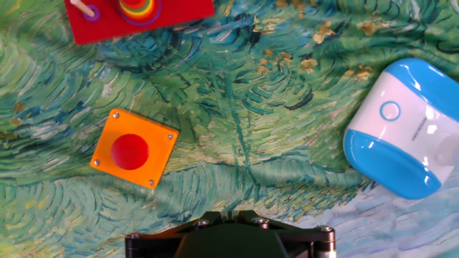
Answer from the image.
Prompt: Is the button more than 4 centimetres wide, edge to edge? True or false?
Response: false

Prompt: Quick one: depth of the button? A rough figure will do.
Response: 42 centimetres

